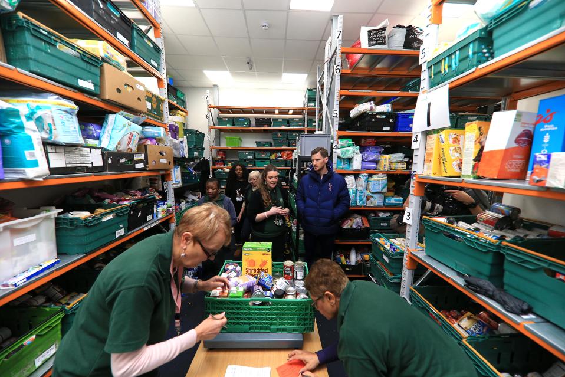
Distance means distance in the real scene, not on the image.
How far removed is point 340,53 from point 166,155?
2.50 meters

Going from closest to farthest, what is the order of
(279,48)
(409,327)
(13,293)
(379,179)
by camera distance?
(409,327), (13,293), (379,179), (279,48)

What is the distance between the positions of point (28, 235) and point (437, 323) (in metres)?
2.50

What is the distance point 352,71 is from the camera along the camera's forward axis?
315cm

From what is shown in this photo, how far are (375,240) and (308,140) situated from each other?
166 centimetres

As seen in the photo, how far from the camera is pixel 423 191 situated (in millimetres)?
1670

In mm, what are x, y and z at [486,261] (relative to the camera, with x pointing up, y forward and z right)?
(-381, 1139, 1060)

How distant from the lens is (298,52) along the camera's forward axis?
467 cm

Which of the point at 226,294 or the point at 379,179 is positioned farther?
the point at 379,179

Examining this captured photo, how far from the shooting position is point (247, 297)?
126cm

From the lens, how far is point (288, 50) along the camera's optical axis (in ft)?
15.0

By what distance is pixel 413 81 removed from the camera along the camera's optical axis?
3418 millimetres

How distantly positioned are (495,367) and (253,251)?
151 centimetres

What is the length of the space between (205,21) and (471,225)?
460cm

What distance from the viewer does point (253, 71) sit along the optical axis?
5.62 m

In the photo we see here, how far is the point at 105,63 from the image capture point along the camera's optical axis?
65.9 inches

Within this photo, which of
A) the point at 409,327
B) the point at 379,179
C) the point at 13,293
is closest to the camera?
the point at 409,327

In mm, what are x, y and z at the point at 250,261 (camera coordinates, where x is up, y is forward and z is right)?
(-497, 1495, -218)

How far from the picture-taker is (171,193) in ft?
9.28

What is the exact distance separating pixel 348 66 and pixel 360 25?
4.21 feet

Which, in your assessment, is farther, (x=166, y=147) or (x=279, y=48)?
(x=279, y=48)

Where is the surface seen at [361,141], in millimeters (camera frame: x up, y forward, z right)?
(717, 3372, 1209)

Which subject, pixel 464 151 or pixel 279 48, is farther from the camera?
pixel 279 48
